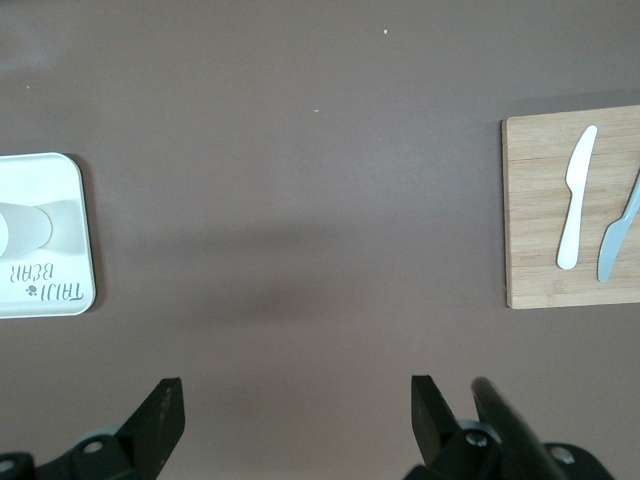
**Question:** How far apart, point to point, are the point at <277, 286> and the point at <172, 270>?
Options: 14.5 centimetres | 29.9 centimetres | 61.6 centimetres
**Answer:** 14.5 centimetres

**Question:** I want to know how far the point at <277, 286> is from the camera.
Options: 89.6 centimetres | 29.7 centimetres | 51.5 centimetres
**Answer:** 51.5 centimetres

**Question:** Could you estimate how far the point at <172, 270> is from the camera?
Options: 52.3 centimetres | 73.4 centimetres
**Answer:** 52.3 centimetres

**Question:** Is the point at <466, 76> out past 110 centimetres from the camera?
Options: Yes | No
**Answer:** No

